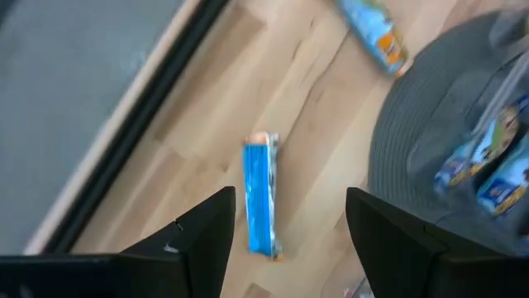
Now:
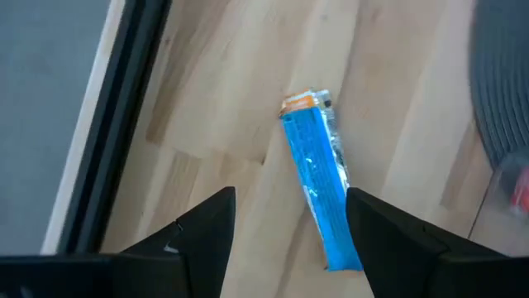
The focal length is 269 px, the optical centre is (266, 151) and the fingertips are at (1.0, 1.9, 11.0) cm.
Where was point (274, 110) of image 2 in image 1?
[242, 138]
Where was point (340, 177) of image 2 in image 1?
[268, 193]
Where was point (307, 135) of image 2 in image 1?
[255, 161]
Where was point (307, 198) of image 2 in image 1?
[245, 201]
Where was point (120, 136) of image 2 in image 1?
[137, 132]
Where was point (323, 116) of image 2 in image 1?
[268, 152]
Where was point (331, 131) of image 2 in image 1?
[270, 162]
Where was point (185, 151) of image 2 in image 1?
[177, 151]
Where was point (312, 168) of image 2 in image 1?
[253, 183]
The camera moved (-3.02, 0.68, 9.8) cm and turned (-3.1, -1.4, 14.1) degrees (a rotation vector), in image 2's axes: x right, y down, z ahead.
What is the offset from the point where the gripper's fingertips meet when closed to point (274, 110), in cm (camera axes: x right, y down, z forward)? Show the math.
Match in image 1: (242, 138)
Lens distortion: small
Corrected for the turn = (242, 138) rotated by (3.1, 1.4, -14.1) degrees = (244, 129)
Parallax in x = 244 − 274 = -30 px
Pixels from centre = 244 − 266 = -22 px
Depth = (focal length × move right − pixels from centre × move ahead) / parallax = (269 × (-3.02) − (-22) × 9.8) / (-30) = (-812.38 − (-215.6)) / (-30) = -596.78 / (-30) = 19.9 cm
Right of the camera = (x − centre x) × depth / focal length = (274 − 266) × 19.9 / 269 = 0.6 cm
Down from the camera = (y − centre y) × depth / focal length = (110 − 151) × 19.9 / 269 = -3.0 cm
Offset = (right, down, depth) − fingertips = (0.6, -3.0, 19.9) − (1.0, 1.9, 11.0) = (-0.4, -4.9, 8.9) cm
Between the fingers? no
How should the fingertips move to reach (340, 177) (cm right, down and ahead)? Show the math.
Match in image 1: (268, 193)
Lens distortion: small
Corrected for the turn = (268, 193) rotated by (3.1, 1.4, -14.1) degrees = (283, 176)
Parallax in x = 283 − 340 = -57 px
Pixels from centre = 283 − 266 = 17 px
Depth = (focal length × move right − pixels from centre × move ahead) / parallax = (269 × (-3.02) − 17 × 9.8) / (-57) = (-812.38 − 166.6) / (-57) = -978.98 / (-57) = 17.2 cm
Right of the camera = (x − centre x) × depth / focal length = (340 − 266) × 17.2 / 269 = 4.7 cm
Down from the camera = (y − centre y) × depth / focal length = (177 − 151) × 17.2 / 269 = 1.7 cm
Offset = (right, down, depth) − fingertips = (4.7, 1.7, 17.2) − (1.0, 1.9, 11.0) = (3.7, -0.2, 6.2) cm
Between the fingers? no
